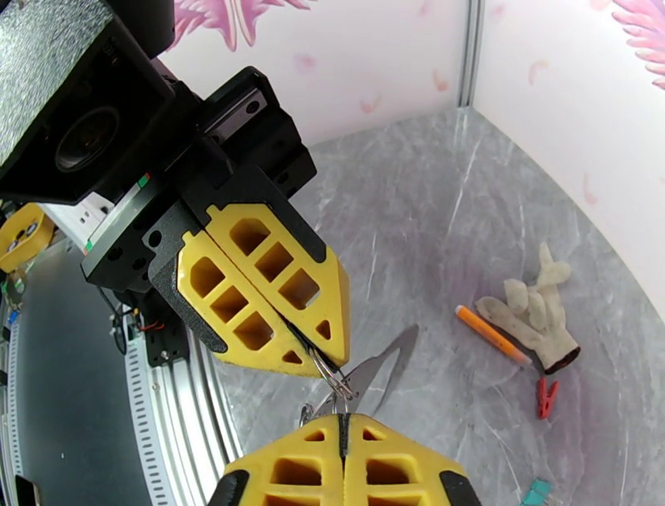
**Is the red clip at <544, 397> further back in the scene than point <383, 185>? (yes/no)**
No

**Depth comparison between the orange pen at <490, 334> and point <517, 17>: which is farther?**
point <517, 17>

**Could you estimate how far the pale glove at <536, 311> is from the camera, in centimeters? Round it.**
Looks like 42 centimeters.

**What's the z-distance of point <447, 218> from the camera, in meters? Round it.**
I'd say 0.57 meters.

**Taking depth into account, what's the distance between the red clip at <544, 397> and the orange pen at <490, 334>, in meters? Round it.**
About 0.12 meters, straight-line.

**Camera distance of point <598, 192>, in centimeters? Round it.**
53 centimeters or so.

